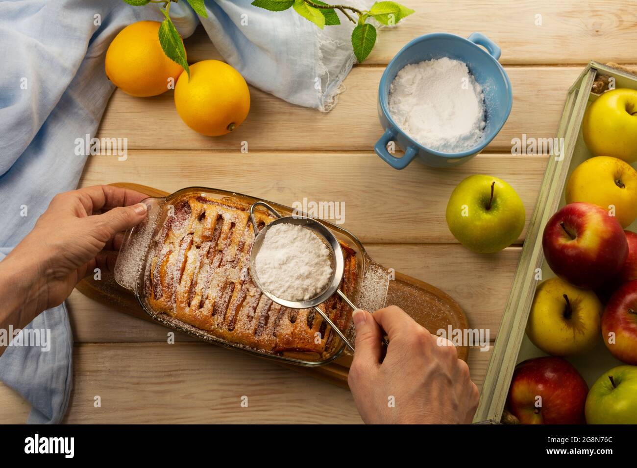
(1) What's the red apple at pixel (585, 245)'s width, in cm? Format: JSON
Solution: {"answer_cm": 8.1}
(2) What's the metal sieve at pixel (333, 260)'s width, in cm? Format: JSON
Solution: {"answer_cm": 8.6}
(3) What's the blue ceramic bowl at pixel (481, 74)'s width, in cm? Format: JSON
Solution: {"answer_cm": 12.8}
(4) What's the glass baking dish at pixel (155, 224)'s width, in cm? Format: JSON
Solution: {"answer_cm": 14.6}
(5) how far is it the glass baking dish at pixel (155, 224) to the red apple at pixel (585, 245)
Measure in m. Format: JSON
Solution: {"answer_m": 0.412}
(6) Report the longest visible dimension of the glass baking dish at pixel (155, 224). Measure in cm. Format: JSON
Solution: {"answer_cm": 26.0}
